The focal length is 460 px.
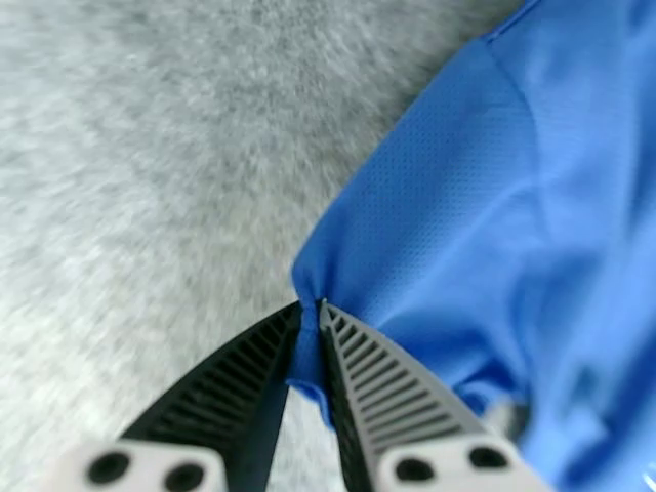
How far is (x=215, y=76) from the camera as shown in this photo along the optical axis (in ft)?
0.423

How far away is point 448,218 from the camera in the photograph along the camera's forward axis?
0.133m

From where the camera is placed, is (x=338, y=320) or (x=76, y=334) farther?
(x=76, y=334)

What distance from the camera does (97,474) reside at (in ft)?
0.231

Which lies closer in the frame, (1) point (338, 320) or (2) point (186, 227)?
(1) point (338, 320)

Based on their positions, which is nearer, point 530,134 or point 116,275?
point 530,134

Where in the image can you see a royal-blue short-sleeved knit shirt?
(513, 205)

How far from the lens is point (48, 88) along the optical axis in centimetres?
13.1

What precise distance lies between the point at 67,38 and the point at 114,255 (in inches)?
2.60

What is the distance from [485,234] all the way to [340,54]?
67 mm

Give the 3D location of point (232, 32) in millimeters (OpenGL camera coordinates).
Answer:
(-25, 57, -124)

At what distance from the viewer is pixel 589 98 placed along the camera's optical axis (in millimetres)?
124

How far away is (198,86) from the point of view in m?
0.130

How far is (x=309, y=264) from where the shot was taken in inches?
5.70

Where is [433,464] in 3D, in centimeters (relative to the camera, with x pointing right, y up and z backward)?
(1.7, -3.4, -7.3)

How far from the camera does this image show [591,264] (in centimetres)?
14.5

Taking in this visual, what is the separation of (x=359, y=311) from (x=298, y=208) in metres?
0.037

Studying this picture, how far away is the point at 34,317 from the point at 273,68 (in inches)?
4.79
